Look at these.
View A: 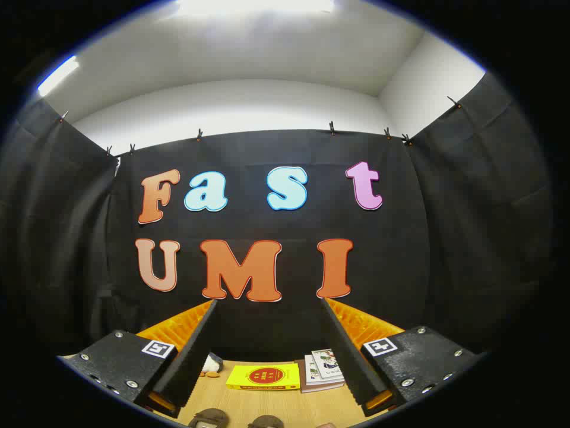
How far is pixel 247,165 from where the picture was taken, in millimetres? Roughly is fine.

1001 mm.

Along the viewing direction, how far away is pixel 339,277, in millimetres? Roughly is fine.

843 mm.

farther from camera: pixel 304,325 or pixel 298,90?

Pixel 298,90.

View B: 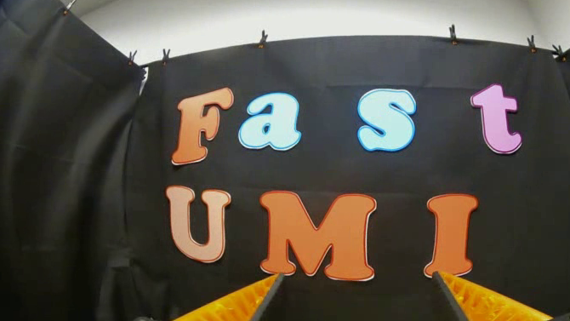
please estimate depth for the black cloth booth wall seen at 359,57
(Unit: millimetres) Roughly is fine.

1002 mm.

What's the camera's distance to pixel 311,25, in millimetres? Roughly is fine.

1594 mm.

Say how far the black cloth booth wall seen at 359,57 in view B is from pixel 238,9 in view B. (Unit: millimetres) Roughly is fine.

1206 mm.

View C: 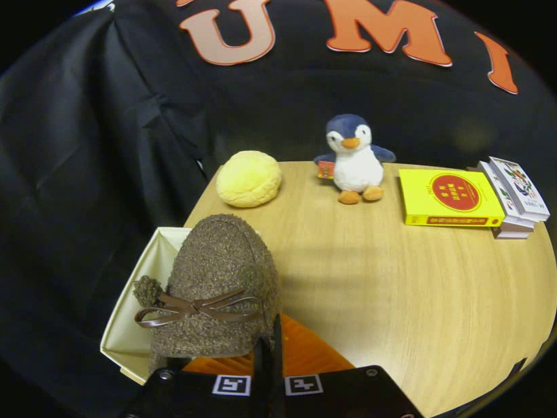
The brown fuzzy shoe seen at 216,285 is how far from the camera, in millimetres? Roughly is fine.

125 mm.

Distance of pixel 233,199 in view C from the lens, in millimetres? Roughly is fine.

523 mm.

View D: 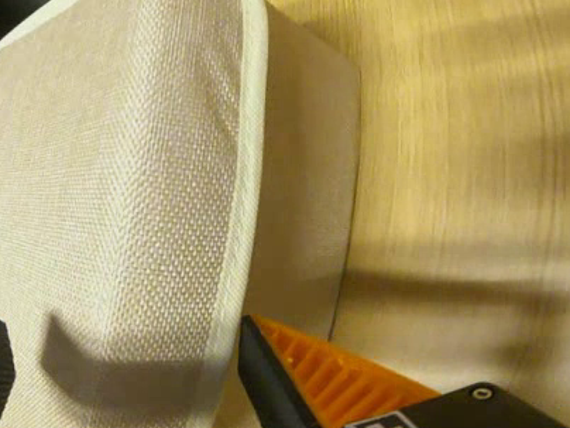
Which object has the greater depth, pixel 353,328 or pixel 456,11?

Pixel 353,328.

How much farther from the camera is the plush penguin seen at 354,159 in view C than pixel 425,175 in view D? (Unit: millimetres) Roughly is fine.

243 mm.

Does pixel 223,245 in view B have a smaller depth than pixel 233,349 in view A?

No.

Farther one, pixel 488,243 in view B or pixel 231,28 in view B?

Pixel 231,28 in view B.

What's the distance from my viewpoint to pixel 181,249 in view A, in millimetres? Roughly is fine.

880 mm.

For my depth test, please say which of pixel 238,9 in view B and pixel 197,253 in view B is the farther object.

Pixel 238,9 in view B.

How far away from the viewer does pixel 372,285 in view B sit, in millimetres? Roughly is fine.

784 mm.

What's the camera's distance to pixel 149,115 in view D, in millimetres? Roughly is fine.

126 mm.

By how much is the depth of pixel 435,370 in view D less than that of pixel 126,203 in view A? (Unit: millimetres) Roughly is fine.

740 mm.

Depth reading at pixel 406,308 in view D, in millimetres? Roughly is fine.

228 mm.

